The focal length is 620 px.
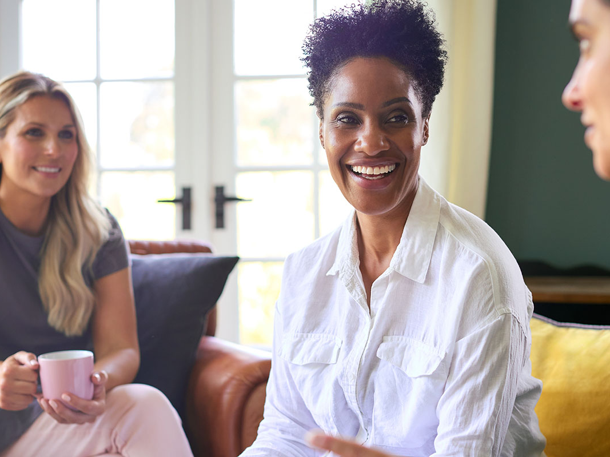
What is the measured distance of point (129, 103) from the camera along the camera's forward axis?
2.79 meters

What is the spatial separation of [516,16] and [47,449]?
7.40 feet

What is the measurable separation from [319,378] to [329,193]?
5.33 ft

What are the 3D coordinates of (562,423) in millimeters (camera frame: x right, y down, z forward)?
(556, 422, 1345)

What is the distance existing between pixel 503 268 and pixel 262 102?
1.93 meters

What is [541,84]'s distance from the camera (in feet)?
8.19

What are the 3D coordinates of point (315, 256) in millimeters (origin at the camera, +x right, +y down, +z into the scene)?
(22, 56, 1262)

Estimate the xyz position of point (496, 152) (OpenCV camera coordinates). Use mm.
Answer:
(783, -310, 2544)

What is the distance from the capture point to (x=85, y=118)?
9.20 ft

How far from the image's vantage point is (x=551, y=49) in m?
2.48

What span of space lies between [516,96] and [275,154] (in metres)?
1.03

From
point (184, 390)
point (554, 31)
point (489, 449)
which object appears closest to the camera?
point (489, 449)

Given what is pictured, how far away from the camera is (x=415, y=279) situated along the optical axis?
3.51ft

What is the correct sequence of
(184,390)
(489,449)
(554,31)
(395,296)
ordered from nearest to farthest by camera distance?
1. (489,449)
2. (395,296)
3. (184,390)
4. (554,31)

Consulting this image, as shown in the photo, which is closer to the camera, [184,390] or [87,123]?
[184,390]

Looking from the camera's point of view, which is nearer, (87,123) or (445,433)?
(445,433)

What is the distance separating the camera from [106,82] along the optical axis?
278 cm

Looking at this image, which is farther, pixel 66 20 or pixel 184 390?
pixel 66 20

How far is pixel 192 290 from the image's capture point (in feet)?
5.79

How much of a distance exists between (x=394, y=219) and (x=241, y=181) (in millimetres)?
1666

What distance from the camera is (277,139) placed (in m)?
2.74

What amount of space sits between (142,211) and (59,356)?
5.00 ft

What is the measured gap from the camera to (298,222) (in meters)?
2.75
